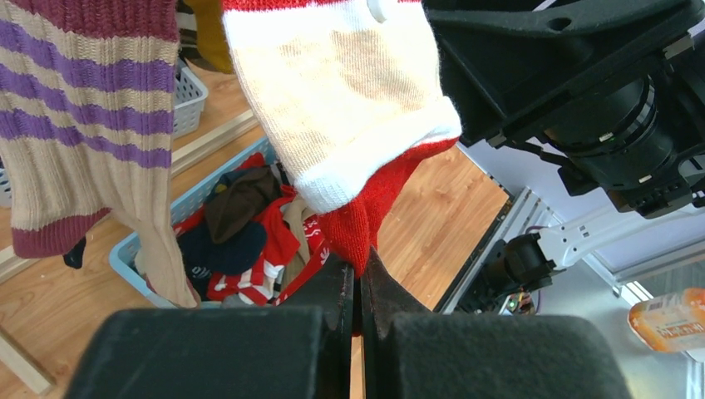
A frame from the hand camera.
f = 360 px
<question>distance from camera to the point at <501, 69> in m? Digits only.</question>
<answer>0.164</answer>
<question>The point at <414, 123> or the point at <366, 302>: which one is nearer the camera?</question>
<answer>point at <366, 302></answer>
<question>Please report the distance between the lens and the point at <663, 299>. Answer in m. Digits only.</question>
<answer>0.726</answer>
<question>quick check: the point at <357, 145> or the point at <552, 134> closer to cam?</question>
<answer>point at <357, 145></answer>
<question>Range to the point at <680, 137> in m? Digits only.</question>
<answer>0.213</answer>
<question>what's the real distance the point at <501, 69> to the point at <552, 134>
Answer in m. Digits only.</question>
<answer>0.060</answer>
